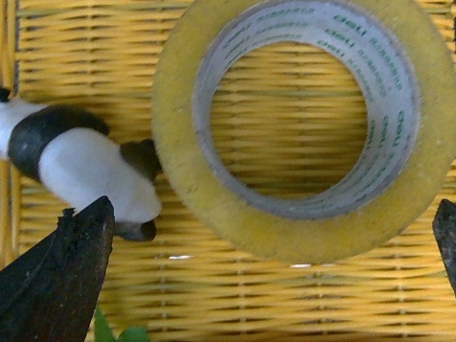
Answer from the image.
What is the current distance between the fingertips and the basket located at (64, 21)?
5.8 inches
